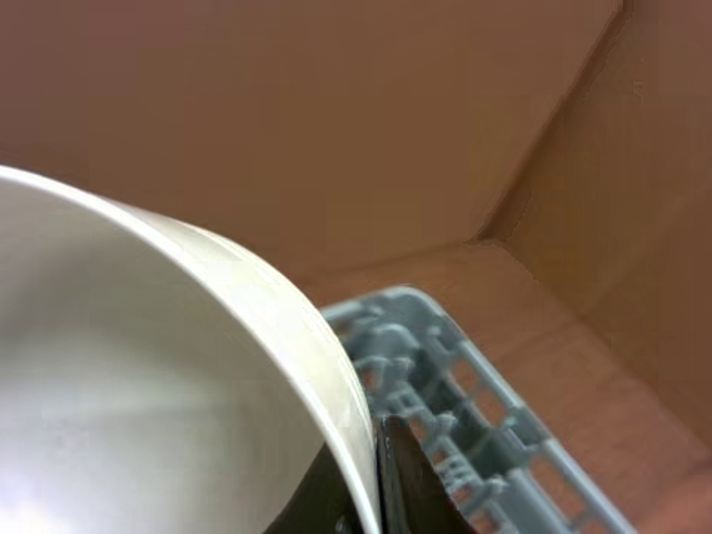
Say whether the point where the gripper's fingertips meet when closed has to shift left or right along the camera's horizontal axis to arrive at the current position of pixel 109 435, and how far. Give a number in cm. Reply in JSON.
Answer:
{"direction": "left", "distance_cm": 7.0}

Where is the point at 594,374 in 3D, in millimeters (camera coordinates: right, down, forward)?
(283, 128, 562)

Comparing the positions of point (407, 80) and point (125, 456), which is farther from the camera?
point (407, 80)

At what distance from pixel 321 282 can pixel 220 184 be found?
0.638 feet

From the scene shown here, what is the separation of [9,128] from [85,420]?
8.54 inches

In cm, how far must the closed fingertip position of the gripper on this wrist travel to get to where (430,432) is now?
33.0

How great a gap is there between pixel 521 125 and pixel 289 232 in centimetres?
29.3

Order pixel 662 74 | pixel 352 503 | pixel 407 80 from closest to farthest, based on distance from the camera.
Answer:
pixel 352 503 < pixel 407 80 < pixel 662 74

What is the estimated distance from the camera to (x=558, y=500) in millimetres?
341

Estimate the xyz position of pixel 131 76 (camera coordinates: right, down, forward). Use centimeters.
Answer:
(-13.2, -11.2, 28.4)

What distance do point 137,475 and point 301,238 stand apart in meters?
0.352

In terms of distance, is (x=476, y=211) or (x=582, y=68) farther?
(x=476, y=211)

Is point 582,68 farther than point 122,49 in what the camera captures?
Yes

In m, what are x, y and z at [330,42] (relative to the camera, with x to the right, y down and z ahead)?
(-0.018, -0.157, 0.336)

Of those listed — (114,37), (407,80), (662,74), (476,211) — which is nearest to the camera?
(114,37)

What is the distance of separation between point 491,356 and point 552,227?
0.721 ft

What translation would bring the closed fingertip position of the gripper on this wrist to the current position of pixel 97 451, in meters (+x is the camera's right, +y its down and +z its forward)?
(-0.073, 0.016, 0.037)

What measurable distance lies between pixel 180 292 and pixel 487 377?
0.302 m

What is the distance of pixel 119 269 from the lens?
11.6cm

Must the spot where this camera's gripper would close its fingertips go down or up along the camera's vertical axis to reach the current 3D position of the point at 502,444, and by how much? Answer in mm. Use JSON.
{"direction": "down", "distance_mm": 101}

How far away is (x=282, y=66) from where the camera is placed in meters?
0.331

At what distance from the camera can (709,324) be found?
516 millimetres

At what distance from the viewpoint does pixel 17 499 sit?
125 millimetres

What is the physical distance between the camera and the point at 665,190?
1.705 feet

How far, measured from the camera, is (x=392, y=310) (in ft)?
1.345

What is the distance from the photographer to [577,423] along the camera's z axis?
49.7 centimetres

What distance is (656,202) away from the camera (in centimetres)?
53.1
